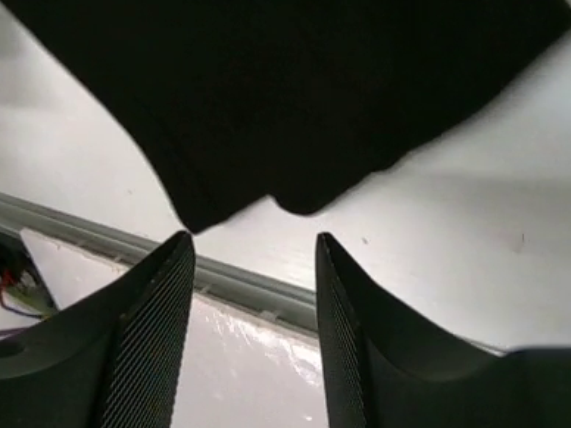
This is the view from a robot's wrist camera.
Is the spot at (96, 308) in excess of 20 centimetres from the lens?
Answer: No.
What's the spatial distance between the spot at (96, 156) and the spot at (420, 58)? [cm] Number only.
Answer: 25.3
Given the spot at (420, 58) and the spot at (9, 25), return the one closer to the camera.
Answer: spot at (420, 58)
The spot at (171, 269) is how far from the camera? [cm] Number only.
Answer: 11.7
What is the distance between the camera and the spot at (96, 156)? [cm] Number only.
Answer: 36.7
Calculate the distance from the spot at (96, 308) to the spot at (171, 269). [cm] Number only.
Answer: 2.4
How much distance separates the camera from the spot at (395, 136)? [cm] Number only.
Answer: 19.1
